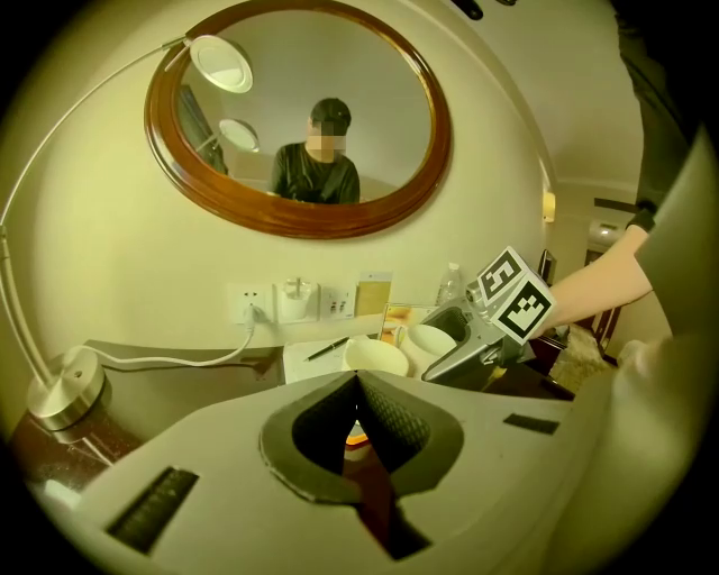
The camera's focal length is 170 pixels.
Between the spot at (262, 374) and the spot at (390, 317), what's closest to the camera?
the spot at (262, 374)
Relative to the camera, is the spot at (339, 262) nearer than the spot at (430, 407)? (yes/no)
no
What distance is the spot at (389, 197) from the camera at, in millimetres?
365 mm
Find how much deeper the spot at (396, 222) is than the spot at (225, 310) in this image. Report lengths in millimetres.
97 mm
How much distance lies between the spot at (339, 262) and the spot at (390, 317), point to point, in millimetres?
172 mm
